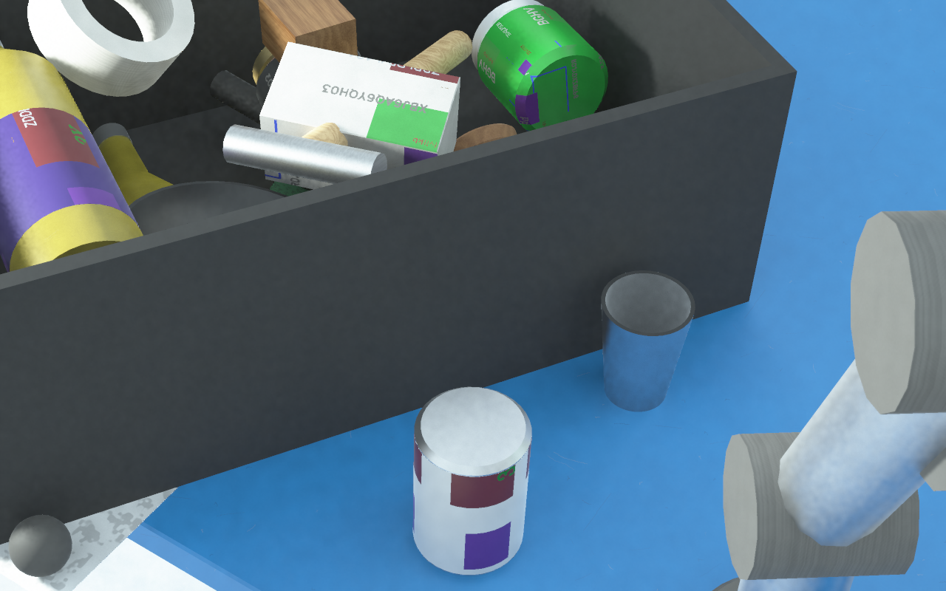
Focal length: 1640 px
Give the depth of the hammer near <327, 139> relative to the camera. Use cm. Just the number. 111.1
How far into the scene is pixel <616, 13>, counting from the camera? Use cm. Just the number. 131.6
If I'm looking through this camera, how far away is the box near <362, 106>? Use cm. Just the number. 114.0
